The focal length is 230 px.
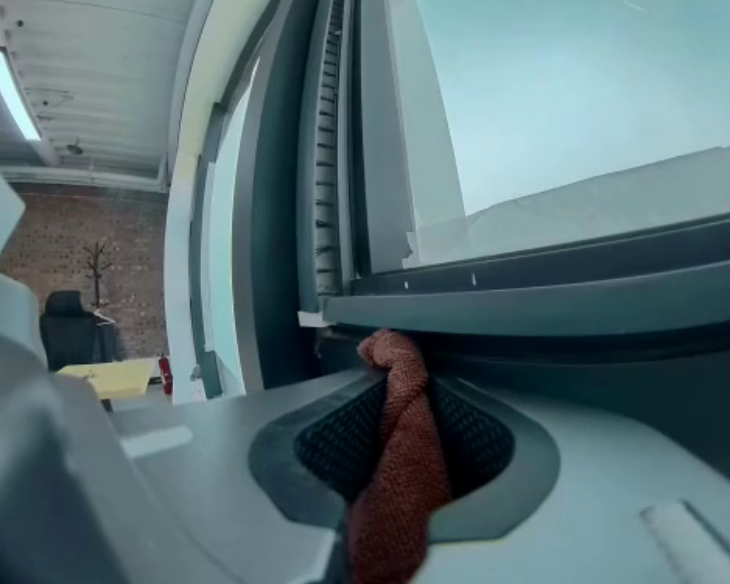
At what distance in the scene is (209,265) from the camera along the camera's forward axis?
1.489m

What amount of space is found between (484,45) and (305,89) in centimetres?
15.8

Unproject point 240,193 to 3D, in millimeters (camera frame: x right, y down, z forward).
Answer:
(-111, -81, 188)

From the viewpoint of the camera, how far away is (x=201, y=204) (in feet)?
5.249

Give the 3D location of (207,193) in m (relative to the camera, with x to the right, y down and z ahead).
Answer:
(-1.184, -0.667, 1.534)

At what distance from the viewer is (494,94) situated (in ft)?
0.389

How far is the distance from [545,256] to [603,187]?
0.262 ft

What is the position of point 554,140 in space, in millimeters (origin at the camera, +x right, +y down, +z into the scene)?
(115, -92, 97)

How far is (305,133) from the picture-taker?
152mm

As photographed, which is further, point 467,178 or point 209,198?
point 209,198

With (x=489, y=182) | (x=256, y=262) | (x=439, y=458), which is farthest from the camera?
(x=256, y=262)

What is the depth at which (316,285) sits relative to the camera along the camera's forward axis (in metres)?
0.147

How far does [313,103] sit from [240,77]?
1879 mm

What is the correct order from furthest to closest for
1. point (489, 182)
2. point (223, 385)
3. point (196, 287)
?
point (196, 287) → point (223, 385) → point (489, 182)

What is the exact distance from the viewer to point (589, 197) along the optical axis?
89mm

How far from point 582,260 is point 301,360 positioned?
177 millimetres

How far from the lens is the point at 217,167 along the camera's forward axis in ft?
4.530

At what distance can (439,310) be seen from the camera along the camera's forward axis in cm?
8.3

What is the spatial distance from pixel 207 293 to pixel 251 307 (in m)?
1.736

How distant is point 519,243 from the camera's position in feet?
0.417

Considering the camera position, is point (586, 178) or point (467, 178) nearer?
point (586, 178)

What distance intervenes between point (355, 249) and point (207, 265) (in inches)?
68.53

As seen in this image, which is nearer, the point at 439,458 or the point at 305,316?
the point at 439,458
